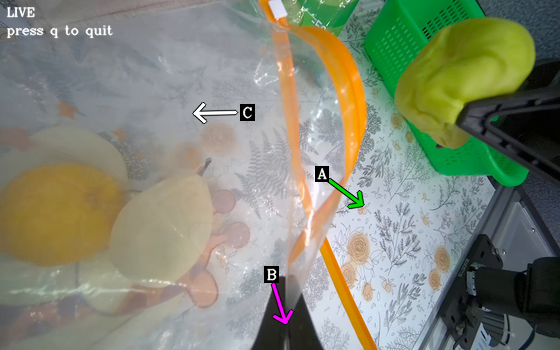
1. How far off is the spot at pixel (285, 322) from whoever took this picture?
about 69 millimetres
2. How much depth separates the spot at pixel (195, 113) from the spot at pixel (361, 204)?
about 67 millimetres
